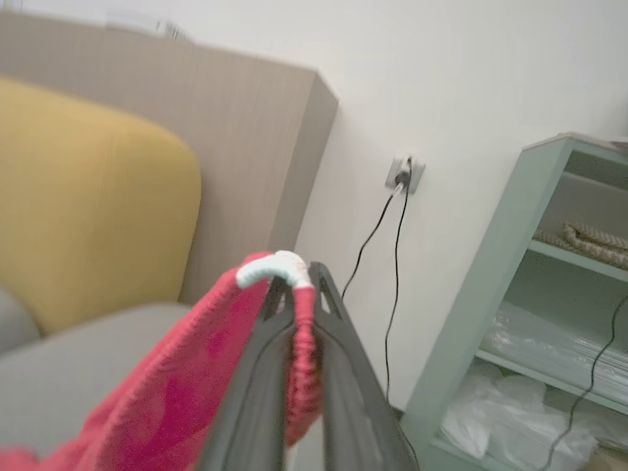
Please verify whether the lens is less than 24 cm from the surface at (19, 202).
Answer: no
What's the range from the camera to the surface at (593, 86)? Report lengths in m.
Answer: about 0.865 m
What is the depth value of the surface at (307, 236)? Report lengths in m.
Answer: about 1.039 m
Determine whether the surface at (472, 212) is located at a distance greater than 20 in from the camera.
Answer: yes
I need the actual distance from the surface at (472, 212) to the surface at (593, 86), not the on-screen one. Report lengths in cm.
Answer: about 45.1 cm
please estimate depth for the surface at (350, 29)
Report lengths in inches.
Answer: about 38.3 in
